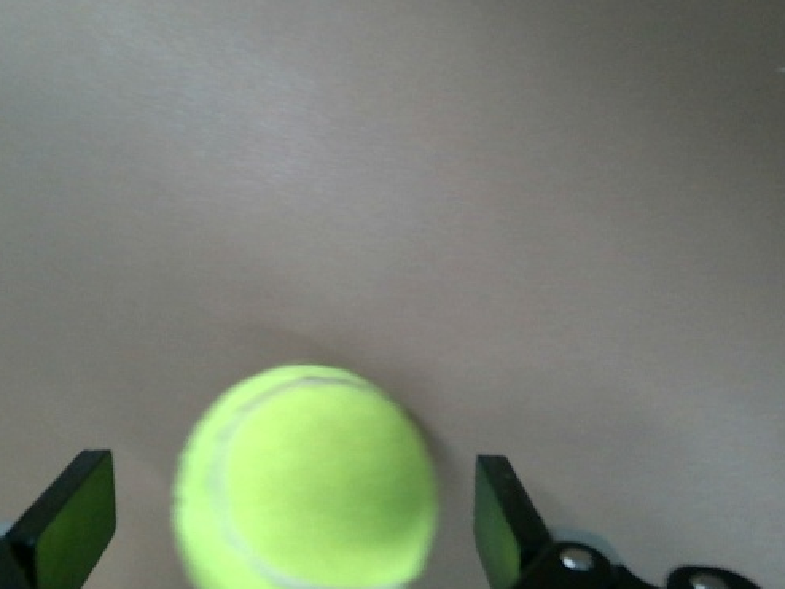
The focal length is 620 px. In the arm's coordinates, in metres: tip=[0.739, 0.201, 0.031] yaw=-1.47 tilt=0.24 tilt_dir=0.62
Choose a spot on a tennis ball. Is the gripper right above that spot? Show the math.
Tennis ball: pixel (306, 505)
Where the gripper would land: (313, 448)
Offset right in the picture ~ -0.002 m
Offset up in the picture ~ -0.016 m
Picture right, in the arm's axes = (cos(yaw), sin(yaw)) = (cos(-1.47), sin(-1.47)) = (0.101, -0.995)
Picture up, in the arm's axes = (-sin(yaw), cos(yaw)) = (0.995, 0.101)
Move = offset right * picture right + offset up * picture up = -0.002 * (0.101, -0.995) + (-0.016) * (0.995, 0.101) = (-0.016, 0.000) m
Goal = tip + move = (0.739, 0.201) + (-0.016, 0.000) = (0.723, 0.201) m
Distance to move = sqrt((-0.016)**2 + 0.000**2) = 0.016 m
Lined up (within 0.02 m)? 0.016 < 0.02, so yes
